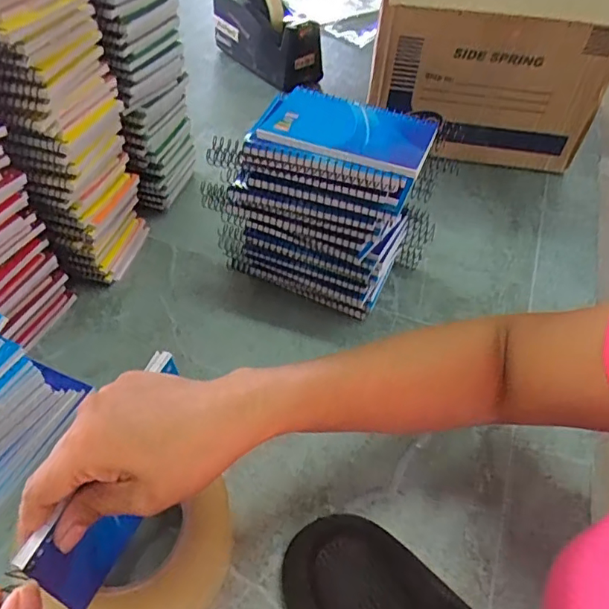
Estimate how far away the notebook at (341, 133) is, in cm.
41.2
